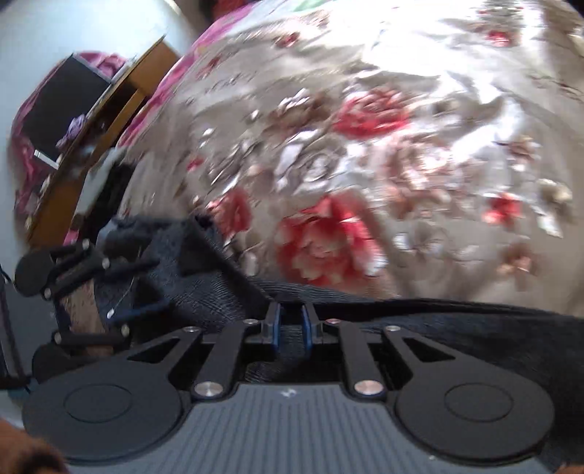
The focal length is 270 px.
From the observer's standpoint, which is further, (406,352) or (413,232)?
(413,232)

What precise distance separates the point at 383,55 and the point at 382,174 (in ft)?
0.767

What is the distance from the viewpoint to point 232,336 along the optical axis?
0.268 feet

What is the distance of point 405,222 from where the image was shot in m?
0.217

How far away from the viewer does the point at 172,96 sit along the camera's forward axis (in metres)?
0.745

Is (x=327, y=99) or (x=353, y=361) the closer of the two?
(x=353, y=361)

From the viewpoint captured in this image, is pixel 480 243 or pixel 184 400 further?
pixel 480 243

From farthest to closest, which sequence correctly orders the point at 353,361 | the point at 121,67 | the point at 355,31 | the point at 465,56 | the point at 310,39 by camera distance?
the point at 121,67, the point at 310,39, the point at 355,31, the point at 465,56, the point at 353,361

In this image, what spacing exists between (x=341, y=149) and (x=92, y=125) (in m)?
1.521

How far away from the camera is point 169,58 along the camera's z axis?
124.4 centimetres

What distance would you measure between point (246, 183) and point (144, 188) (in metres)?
0.298

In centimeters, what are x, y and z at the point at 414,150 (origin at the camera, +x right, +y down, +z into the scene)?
(12.6, -9.4, 24.0)

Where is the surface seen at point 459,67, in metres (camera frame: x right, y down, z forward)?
(0.229, -0.236, 0.251)

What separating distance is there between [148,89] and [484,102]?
5.253 ft

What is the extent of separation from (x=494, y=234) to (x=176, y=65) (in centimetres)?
127.2

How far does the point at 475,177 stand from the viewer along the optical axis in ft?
0.647

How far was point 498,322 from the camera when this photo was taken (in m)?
0.119

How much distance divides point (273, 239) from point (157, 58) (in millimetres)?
1603

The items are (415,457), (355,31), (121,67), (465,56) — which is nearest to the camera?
(415,457)

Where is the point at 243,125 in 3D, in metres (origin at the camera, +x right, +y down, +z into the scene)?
(-0.070, -0.190, 0.406)

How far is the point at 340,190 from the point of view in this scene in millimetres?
263

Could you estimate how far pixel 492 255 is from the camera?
0.550ft

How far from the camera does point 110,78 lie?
128.8 cm
